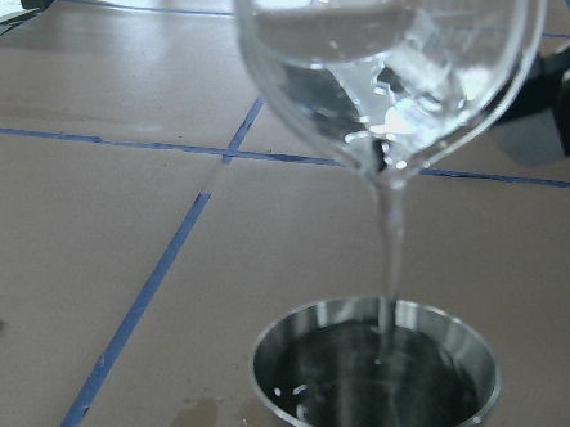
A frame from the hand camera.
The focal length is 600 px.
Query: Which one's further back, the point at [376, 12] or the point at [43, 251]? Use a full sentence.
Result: Comparing how far the point at [376, 12] and the point at [43, 251] are from the camera, the farther is the point at [43, 251].
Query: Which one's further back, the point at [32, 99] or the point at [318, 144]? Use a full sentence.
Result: Comparing how far the point at [32, 99] and the point at [318, 144] are from the camera, the farther is the point at [32, 99].
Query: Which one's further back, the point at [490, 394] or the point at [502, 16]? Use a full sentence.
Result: Comparing how far the point at [490, 394] and the point at [502, 16] are from the camera, the farther is the point at [502, 16].
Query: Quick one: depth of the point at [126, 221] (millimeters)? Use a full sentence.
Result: The distance between the lens and the point at [126, 221] is 492mm.
